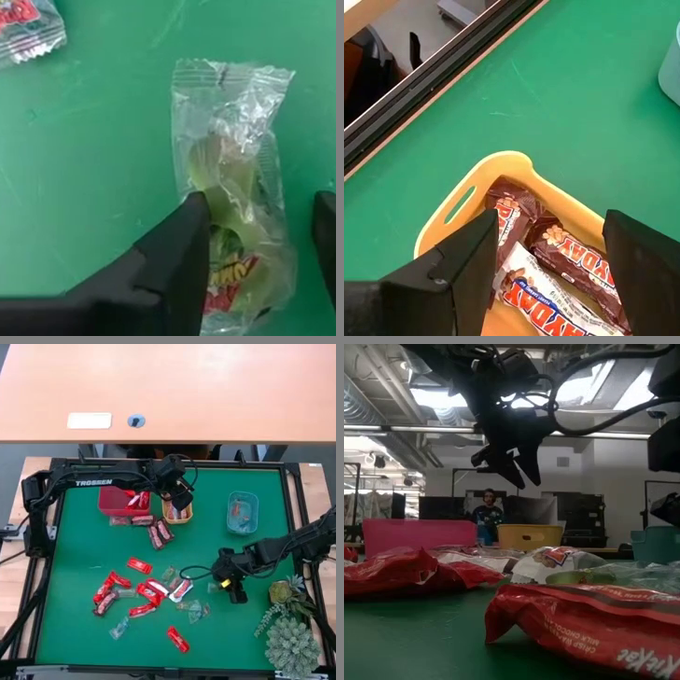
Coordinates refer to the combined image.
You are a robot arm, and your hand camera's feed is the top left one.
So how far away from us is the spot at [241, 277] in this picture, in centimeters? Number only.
9.7

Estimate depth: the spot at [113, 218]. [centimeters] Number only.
12.1

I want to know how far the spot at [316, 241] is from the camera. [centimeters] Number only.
10.0

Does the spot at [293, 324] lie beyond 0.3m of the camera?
no

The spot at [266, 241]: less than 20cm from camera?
yes

